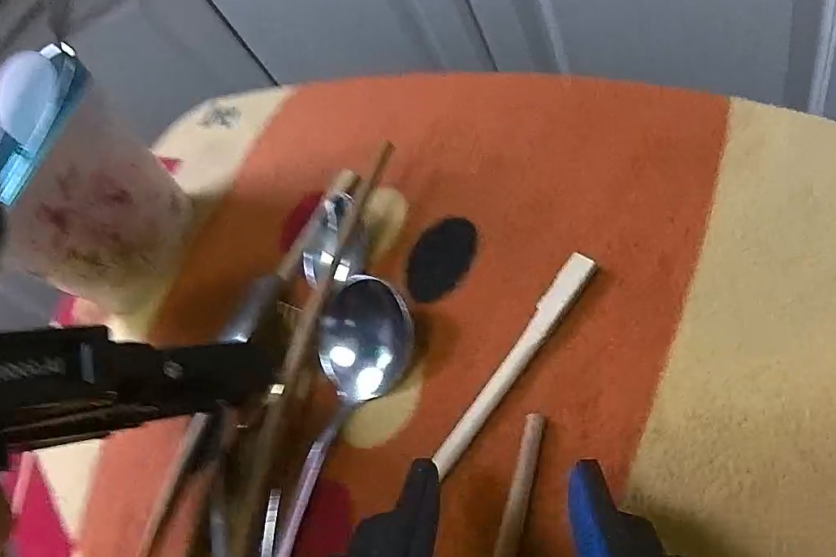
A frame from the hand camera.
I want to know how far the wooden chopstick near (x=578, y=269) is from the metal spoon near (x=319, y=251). 4.1 inches
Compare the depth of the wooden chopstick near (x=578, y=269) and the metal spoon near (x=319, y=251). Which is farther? the metal spoon
